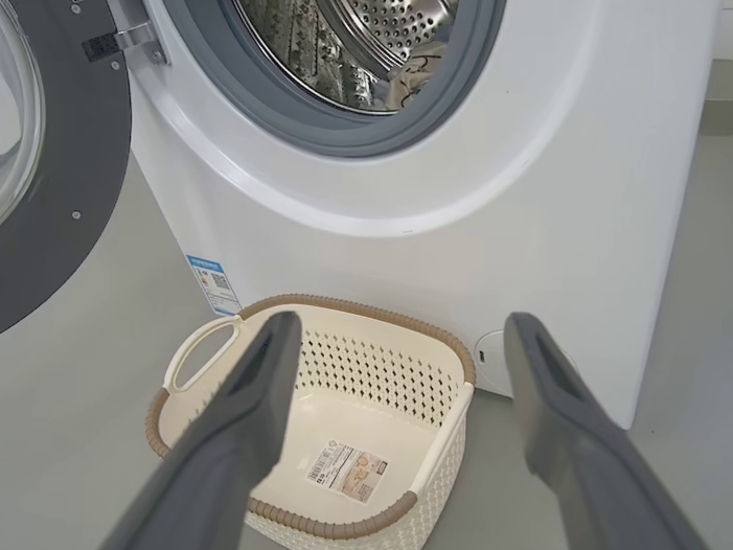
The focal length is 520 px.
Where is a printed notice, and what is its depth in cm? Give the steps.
Pixel: (346, 471)
Opposite edges: (318, 458), (378, 482)
Apparent span = √((378 - 318)² + (482 - 458)²) = 65 px
Physical span ≈ 6.9 cm
Depth = focal length × physical span / apparent span = 520 × 6.9 / 65 = 55.2 cm
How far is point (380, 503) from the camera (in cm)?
48.3
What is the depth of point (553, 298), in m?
0.429
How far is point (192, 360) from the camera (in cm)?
64.1
